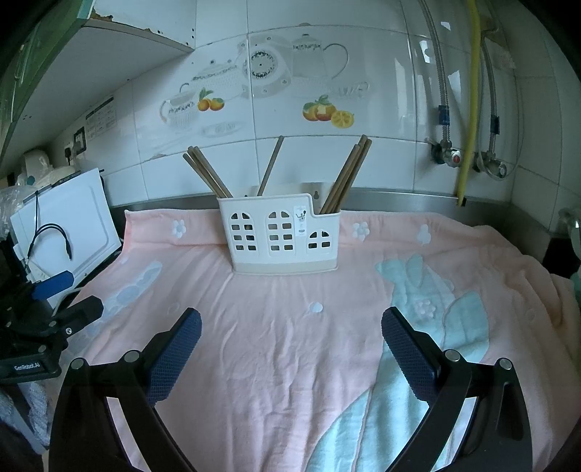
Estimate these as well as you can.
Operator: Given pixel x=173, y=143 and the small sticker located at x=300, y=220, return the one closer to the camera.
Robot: the small sticker located at x=300, y=220
